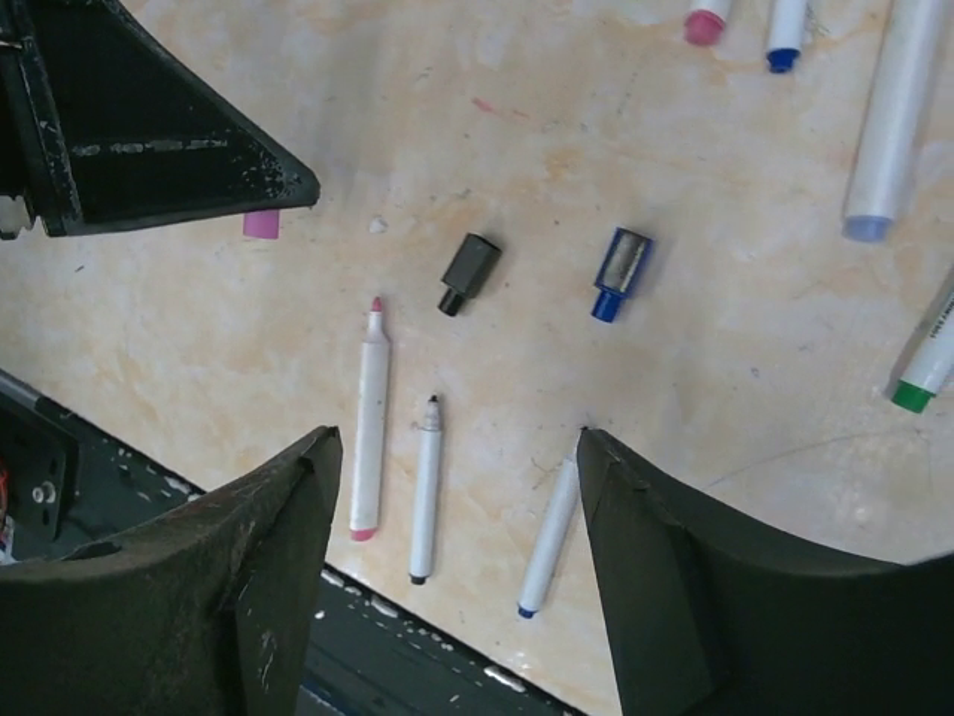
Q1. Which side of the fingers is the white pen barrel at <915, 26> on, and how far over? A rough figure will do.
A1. right 13 cm

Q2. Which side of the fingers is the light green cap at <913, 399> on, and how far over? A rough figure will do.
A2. right 14 cm

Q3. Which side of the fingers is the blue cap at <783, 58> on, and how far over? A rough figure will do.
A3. right 10 cm

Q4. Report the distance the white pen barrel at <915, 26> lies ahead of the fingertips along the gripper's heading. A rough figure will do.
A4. 10 cm

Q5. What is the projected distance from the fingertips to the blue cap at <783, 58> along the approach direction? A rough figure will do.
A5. 11 cm

